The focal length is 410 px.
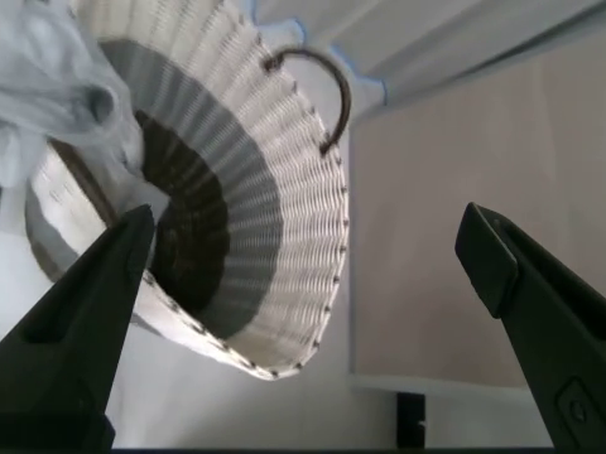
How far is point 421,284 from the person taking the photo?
104.6cm

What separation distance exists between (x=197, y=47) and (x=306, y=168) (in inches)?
9.11

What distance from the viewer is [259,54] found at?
53.4 centimetres

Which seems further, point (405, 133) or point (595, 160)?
point (405, 133)

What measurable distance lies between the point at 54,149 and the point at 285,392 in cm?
82.5

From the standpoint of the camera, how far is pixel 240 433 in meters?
0.888

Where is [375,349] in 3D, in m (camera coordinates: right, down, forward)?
(0.188, 0.322, 1.085)

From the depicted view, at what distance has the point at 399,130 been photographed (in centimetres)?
121.6

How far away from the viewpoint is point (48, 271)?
664mm

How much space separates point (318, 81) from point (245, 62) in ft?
2.591

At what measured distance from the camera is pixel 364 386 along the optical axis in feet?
3.531

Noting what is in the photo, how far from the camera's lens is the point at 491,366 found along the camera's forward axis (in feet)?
2.910

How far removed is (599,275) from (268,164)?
26.11 inches

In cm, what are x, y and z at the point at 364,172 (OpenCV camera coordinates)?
(18.4, -16.8, 126.5)

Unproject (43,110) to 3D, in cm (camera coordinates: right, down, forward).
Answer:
(-21.0, -9.5, 31.6)

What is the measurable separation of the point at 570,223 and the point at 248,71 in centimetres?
71.8

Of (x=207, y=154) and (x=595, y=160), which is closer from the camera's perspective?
(x=207, y=154)

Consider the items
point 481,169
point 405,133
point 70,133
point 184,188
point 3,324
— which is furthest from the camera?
point 405,133

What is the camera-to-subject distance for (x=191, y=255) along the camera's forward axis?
818 millimetres

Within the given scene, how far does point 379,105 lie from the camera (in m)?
1.440

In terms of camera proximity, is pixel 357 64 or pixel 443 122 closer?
pixel 443 122

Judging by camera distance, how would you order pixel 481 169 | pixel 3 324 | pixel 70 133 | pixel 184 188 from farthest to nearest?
pixel 481 169 > pixel 184 188 > pixel 3 324 > pixel 70 133

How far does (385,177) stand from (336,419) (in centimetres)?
67.6
